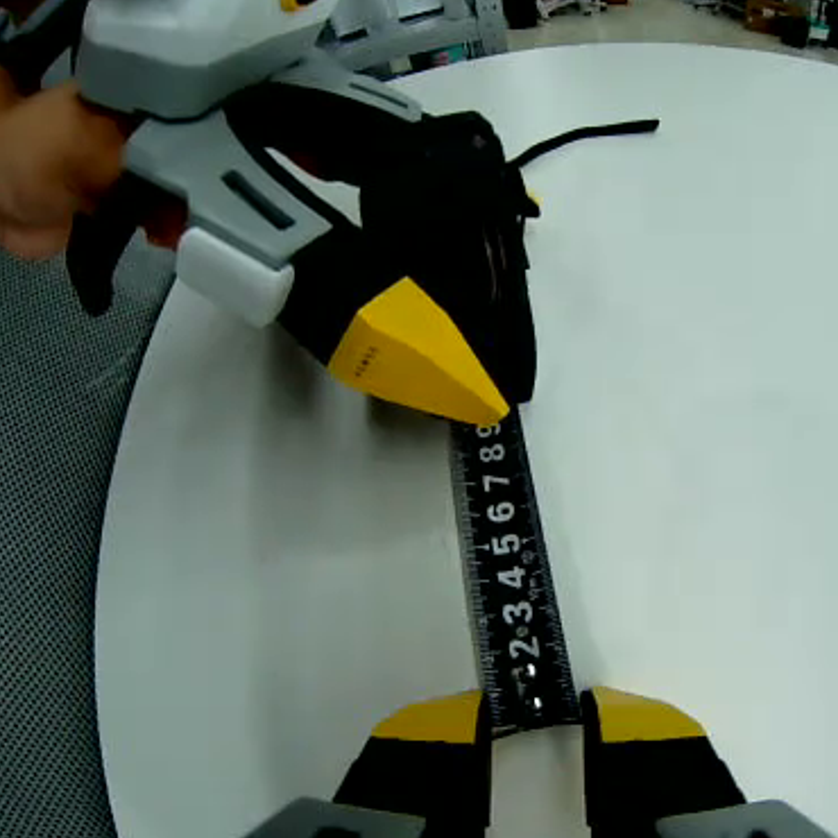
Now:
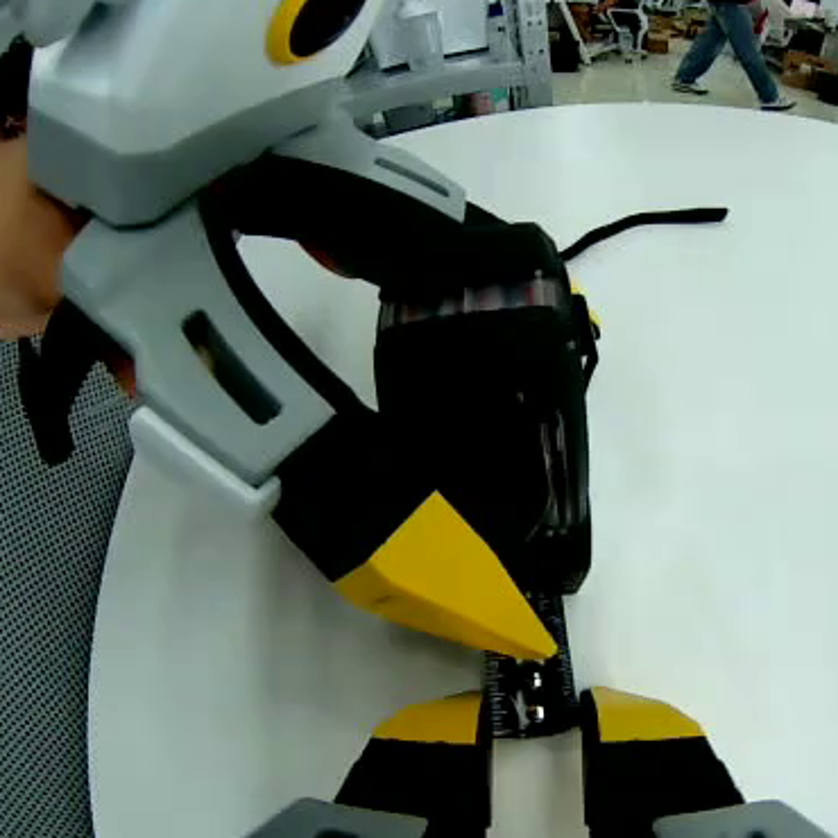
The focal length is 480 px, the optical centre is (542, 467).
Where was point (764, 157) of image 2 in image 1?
[705, 84]
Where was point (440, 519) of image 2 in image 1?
[413, 296]
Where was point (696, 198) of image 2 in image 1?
[635, 114]
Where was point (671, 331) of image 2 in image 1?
[612, 218]
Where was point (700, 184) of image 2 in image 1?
[648, 107]
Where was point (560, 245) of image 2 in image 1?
[514, 162]
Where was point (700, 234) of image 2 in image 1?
[642, 146]
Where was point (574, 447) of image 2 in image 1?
[516, 256]
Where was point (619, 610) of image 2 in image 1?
[575, 424]
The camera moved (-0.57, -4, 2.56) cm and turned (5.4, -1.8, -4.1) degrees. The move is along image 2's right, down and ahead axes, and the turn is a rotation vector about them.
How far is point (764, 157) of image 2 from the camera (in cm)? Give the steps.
In image 1: (705, 84)
Lens distortion: too large to triangulate
Depth ≈ 28.8 cm
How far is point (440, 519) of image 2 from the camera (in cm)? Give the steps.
In image 1: (413, 296)
Lens distortion: too large to triangulate
Depth ≈ 8.7 cm
